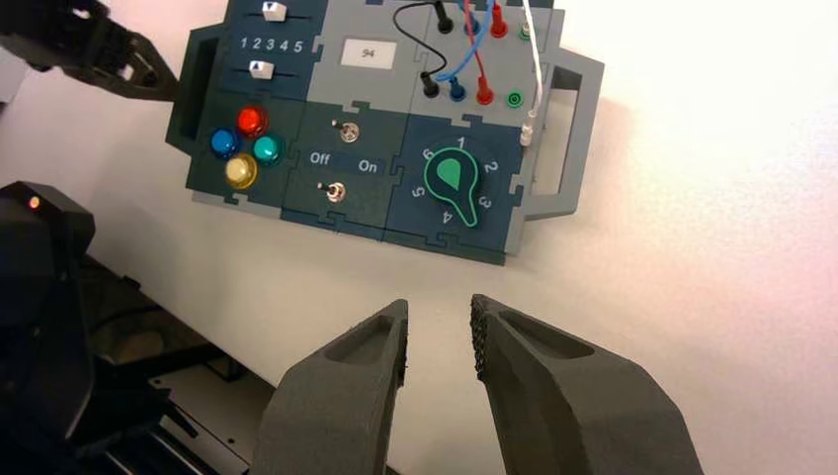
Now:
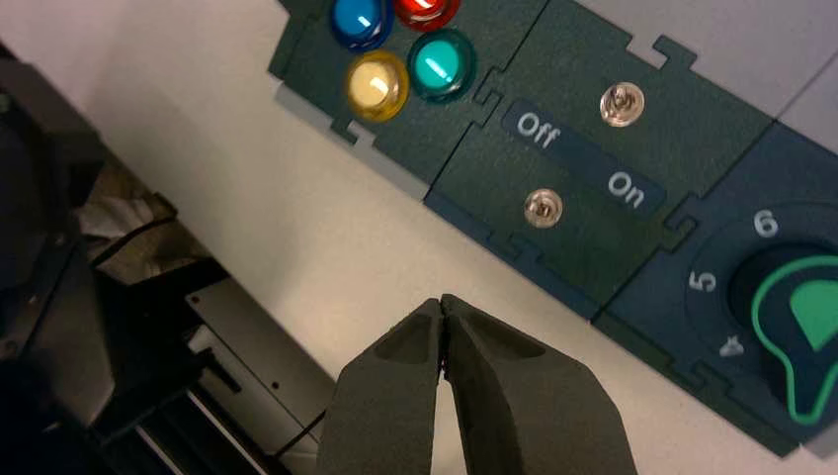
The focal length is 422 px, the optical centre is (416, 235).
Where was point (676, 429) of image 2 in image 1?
hidden
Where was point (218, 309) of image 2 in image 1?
[178, 388]
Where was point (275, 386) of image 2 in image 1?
[230, 441]
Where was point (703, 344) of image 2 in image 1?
[435, 222]
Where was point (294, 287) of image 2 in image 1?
[230, 313]
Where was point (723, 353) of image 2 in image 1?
[445, 222]
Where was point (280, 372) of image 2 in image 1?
[235, 430]
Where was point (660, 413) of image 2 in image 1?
hidden
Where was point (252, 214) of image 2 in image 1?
[196, 269]
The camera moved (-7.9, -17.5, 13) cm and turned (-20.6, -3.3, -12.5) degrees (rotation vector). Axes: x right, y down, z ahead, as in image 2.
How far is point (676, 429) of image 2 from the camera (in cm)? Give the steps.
Same point in image 1: hidden, so can't triangulate
Estimated depth ~ 28.1 cm
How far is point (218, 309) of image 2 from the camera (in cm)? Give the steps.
Same point in image 1: (178, 388)
Lens distortion: small
Corrected for the turn = (178, 388) rotated by (20.6, 3.3, 12.5) degrees = (208, 181)
Shift in y = 181 - 309 = -128 px
Pixels from centre = 181 - 235 = -54 px
Depth = (focal length * move down - pixels from centre * move ahead) / shift = (422 * (-17.5) - (-54) * 13) / (-128) = (-7385 - (-702)) / (-128) = -6683 / (-128) = 52.2 cm
